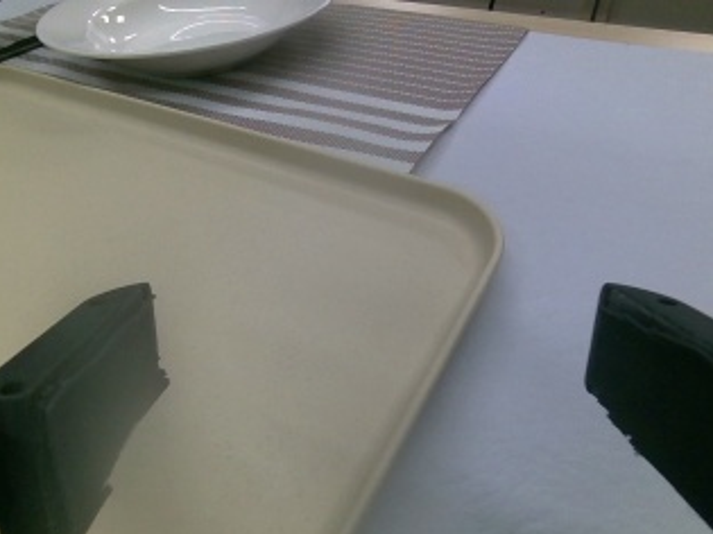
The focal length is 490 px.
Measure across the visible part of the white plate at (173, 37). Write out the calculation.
True size ≈ 15.5 cm
Opposite edges: (39, 37), (279, 37)
Size in the image = 279 − 39 = 240 px
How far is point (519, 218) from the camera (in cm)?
20.4
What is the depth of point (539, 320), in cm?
16.7
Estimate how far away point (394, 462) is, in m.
0.136
